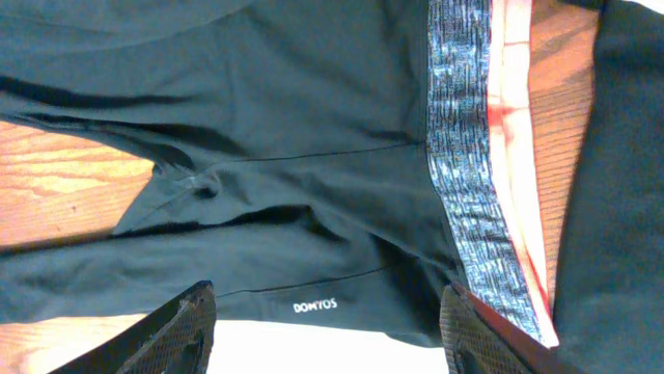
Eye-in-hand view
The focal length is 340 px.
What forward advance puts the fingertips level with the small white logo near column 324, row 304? Roughly 0.140 meters ahead of the tips.
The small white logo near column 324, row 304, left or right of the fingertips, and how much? Estimate: 0.005 meters left.
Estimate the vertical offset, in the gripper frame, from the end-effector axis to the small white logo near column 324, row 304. Move the gripper 0.134 meters down.
